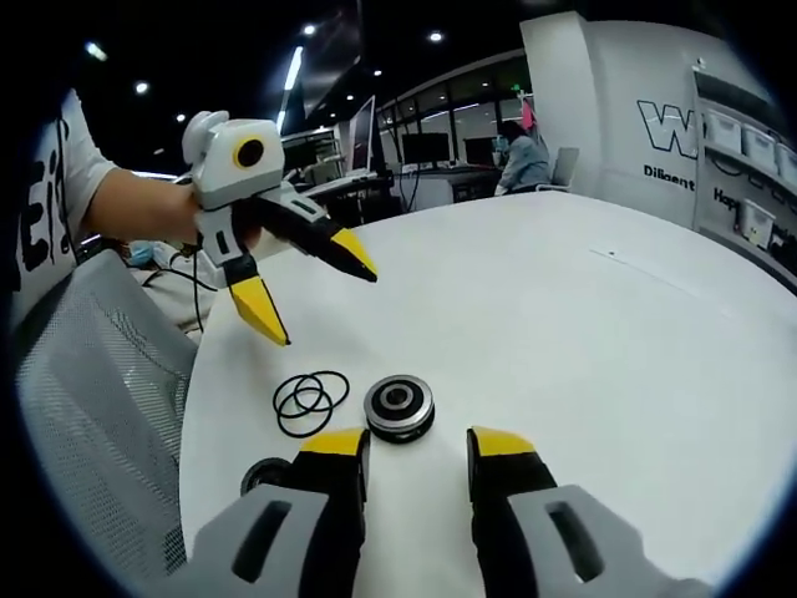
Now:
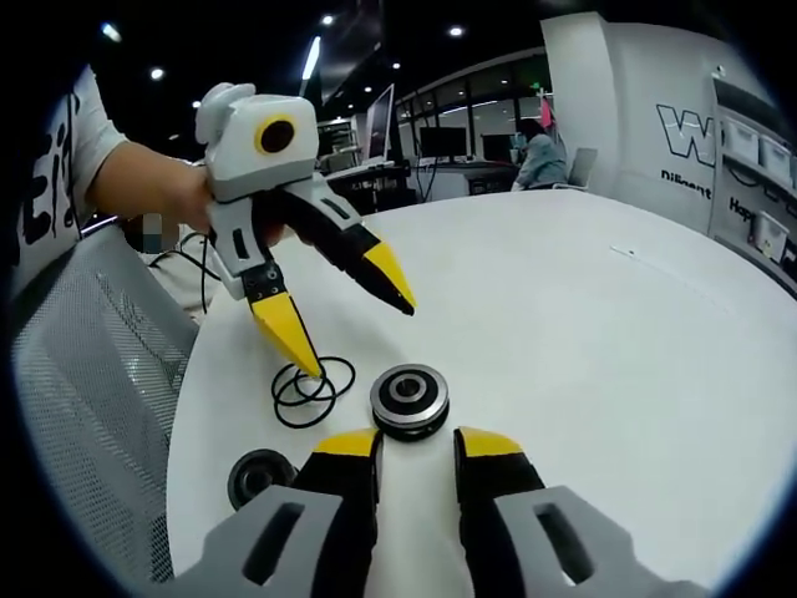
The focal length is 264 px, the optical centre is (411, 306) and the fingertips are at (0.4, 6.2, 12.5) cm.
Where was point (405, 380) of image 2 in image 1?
[394, 390]
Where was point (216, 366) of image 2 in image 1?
[218, 382]
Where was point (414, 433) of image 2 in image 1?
[404, 437]
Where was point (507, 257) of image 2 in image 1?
[488, 265]
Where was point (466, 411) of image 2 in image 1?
[451, 415]
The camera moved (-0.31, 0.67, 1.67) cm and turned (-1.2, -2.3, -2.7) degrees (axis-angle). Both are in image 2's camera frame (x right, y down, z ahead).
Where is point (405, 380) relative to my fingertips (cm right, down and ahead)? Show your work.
In image 1: (394, 390)
Lens distortion: small
Without the rotation = (394, 390) rotated by (1.2, 2.3, 2.7) degrees = (401, 383)
Shift in x = 401 - 405 = -4 px, too small to triangulate
Estimated depth ≈ 13.9 cm
Right of the camera = (x - centre x) × depth / focal length = (405 - 411) × 13.9 / 264 = -0.3 cm
Down from the camera = (y - centre y) × depth / focal length = (380 - 306) × 13.9 / 264 = 3.9 cm
Offset = (right, down, depth) - fingertips = (-0.3, 3.9, 13.9) - (0.4, 6.2, 12.5) = (-0.7, -2.3, 1.4) cm
Between the fingers? no
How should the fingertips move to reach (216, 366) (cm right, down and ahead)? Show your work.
In image 1: (218, 382)
Lens distortion: too large to triangulate
Estimated depth ≈ 18.7 cm
Right of the camera ≈ -17.7 cm
Down from the camera ≈ 5.5 cm
Offset = (right, down, depth) - fingertips = (-17.7, 5.5, 18.7) - (0.4, 6.2, 12.5) = (-18.1, -0.7, 6.2) cm
Between the fingers? no
